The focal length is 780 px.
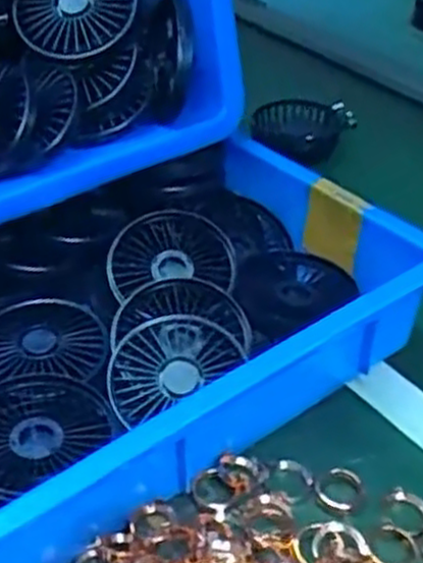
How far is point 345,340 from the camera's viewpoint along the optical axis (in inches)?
18.19

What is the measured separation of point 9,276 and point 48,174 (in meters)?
0.073

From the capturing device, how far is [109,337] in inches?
19.49

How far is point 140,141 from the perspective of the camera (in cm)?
55.6

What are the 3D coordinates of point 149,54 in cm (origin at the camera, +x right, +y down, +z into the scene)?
(-4.4, -16.1, 55.8)

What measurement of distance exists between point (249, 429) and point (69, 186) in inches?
7.84

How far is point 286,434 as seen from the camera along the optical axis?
48.5 cm

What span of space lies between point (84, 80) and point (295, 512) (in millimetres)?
323

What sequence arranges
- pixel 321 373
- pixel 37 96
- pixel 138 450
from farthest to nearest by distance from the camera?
pixel 37 96, pixel 321 373, pixel 138 450

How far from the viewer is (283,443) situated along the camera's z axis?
1.577 feet

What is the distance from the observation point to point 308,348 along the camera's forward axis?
439 millimetres

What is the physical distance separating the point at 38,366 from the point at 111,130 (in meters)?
0.185

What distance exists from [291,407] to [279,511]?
0.236ft

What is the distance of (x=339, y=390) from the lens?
51.3cm

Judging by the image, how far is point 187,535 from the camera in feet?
1.367

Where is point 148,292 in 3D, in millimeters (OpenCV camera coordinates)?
(-42, 7, 513)

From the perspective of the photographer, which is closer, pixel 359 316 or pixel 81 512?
pixel 81 512

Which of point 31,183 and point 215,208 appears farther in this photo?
point 215,208

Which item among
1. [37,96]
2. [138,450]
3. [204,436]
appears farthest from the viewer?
[37,96]

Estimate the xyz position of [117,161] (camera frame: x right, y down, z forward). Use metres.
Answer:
(-0.065, -0.083, 0.540)

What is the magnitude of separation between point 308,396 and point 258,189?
18.5 cm

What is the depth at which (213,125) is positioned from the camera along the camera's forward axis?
576 millimetres

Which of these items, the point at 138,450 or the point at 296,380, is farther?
the point at 296,380
